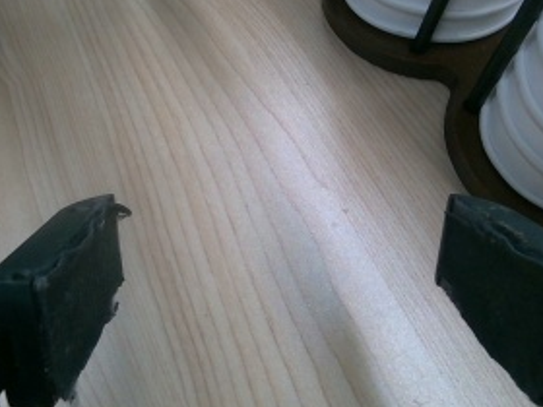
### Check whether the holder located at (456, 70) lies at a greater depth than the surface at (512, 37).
Yes.

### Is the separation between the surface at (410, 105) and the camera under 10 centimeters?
No.

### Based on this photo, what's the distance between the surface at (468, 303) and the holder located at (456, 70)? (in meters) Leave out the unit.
0.135

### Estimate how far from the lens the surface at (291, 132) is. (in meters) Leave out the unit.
0.193

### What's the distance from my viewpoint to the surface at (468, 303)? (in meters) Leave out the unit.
0.091

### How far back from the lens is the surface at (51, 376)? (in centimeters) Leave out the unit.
6.5

